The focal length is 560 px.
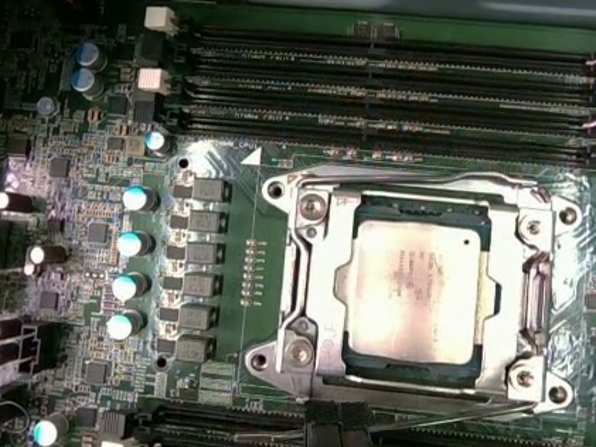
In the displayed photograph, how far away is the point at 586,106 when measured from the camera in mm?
176

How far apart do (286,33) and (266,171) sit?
0.05 m

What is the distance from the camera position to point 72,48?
0.626ft

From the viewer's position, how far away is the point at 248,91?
18.4 centimetres

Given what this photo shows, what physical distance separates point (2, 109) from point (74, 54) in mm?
32

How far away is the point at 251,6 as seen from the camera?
0.19 metres

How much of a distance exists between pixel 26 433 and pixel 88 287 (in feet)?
0.17

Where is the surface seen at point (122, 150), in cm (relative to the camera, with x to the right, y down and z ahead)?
(-6.0, -2.5, 18.9)

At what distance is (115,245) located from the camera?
7.42 inches

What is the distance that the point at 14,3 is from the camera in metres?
0.19

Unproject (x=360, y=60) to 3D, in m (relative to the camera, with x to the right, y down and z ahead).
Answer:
(0.021, -0.054, 0.183)

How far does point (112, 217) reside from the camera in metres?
0.19

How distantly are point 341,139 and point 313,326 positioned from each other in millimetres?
61

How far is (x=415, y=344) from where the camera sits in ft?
0.57

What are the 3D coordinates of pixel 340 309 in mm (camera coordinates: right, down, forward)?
(13, 26, 176)

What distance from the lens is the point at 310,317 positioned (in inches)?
6.99

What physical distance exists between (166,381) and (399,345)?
0.08m

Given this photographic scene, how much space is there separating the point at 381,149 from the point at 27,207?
121 millimetres
